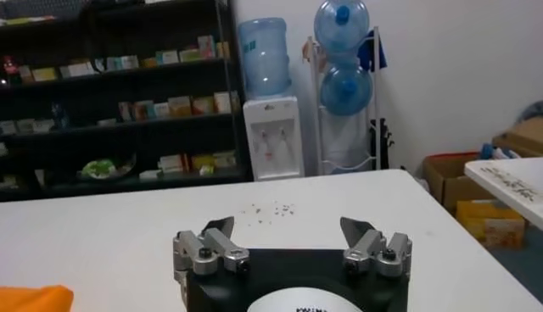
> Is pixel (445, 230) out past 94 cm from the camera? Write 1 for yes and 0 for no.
0
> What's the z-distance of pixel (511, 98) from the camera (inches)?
69.6 in
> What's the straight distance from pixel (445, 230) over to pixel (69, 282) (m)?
0.587 m
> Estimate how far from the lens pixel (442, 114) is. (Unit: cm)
182.9 cm
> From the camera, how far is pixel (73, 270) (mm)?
451 mm
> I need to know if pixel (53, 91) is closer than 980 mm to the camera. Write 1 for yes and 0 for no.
0
